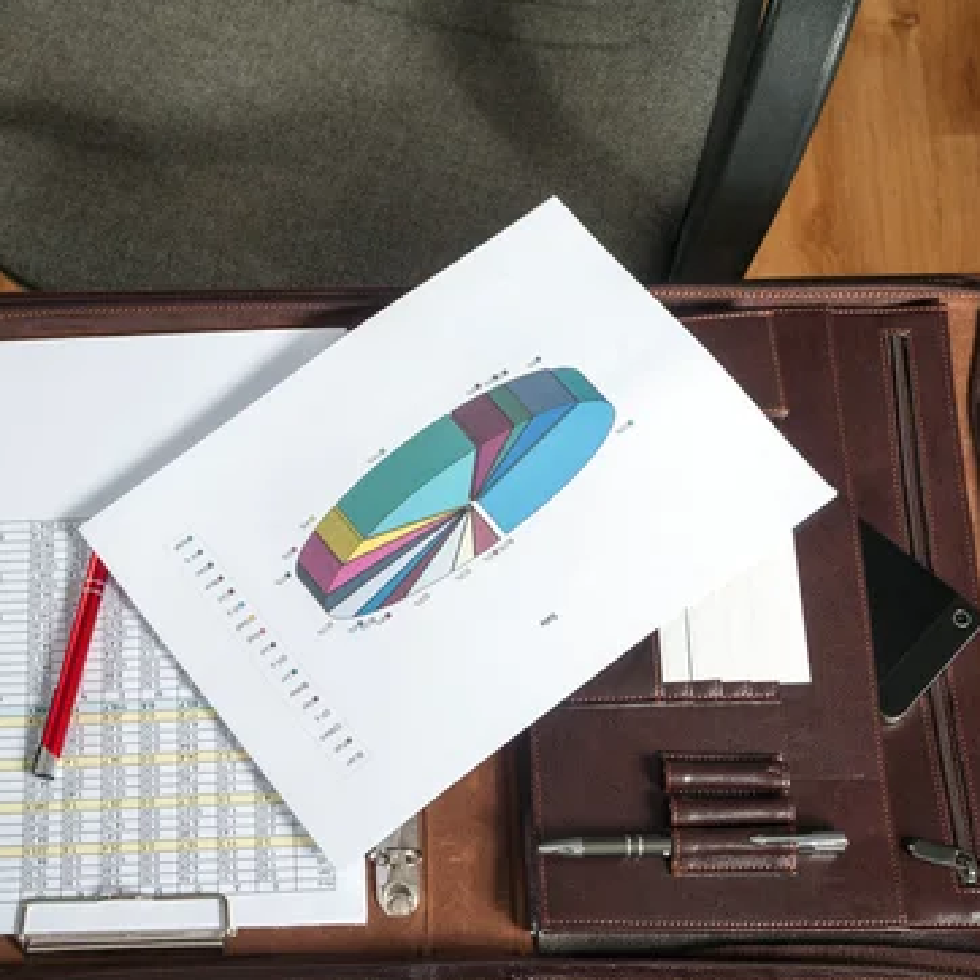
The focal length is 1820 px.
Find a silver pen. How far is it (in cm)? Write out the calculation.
Location: (667, 845)
Edge pixels: (540, 848), (848, 840)
Apparent span = √((848 − 540)² + (848 − 840)²) = 308 px
True span ≈ 14.0 cm
Distance = focal length × true span / apparent span = 1820 × 14.0 / 308 = 82.7 cm
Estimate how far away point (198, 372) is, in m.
0.92
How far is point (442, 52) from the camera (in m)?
1.11
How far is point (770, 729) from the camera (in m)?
0.84
